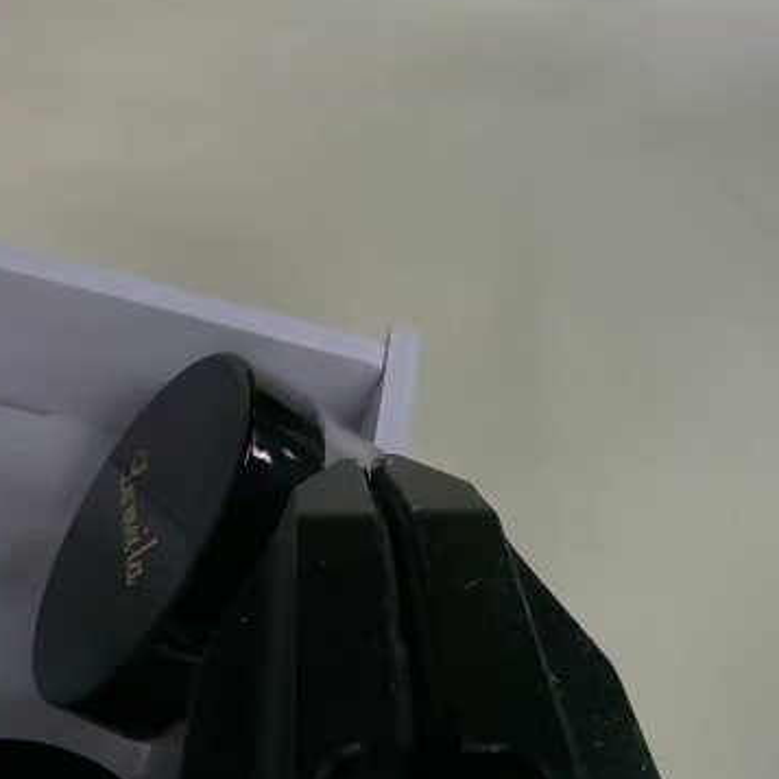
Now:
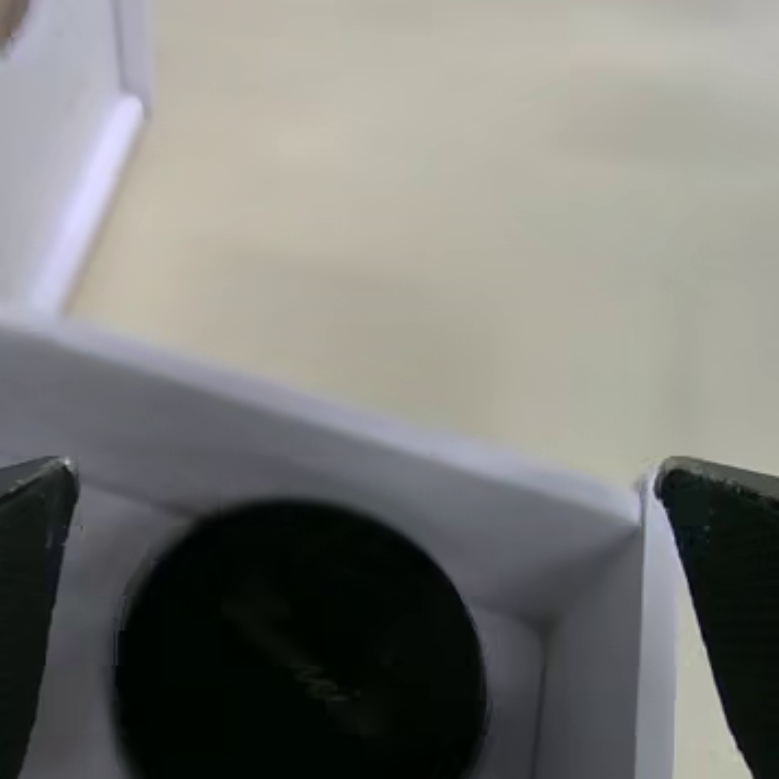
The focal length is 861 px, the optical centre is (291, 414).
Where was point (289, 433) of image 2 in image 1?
[54, 300]
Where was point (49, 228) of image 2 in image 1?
out of view
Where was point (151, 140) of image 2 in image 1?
out of view
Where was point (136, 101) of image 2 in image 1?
out of view
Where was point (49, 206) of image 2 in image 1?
out of view
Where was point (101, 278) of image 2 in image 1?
out of view
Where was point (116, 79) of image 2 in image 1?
out of view
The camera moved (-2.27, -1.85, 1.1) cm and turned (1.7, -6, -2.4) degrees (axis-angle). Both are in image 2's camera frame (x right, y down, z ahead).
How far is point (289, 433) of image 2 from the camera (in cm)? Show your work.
In image 1: (54, 300)
Lens distortion: small
Without the rotation = (54, 300) rotated by (-1.7, 6, 2.4) degrees = (154, 320)
Disparity in x = 154 − 289 = -135 px
Pixels from centre = 154 − 291 = -137 px
Depth = (focal length × move right − pixels from centre × move ahead) ÷ disparity = (861 × (-2.27) − (-137) × 1.1) ÷ (-135) = (-1954.47 − (-150.7)) ÷ (-135) = -1803.77 ÷ (-135) = 13.4 cm
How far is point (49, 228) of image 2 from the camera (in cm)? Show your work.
In image 1: out of view, so can't triangulate
Depth ≈ 20.1 cm
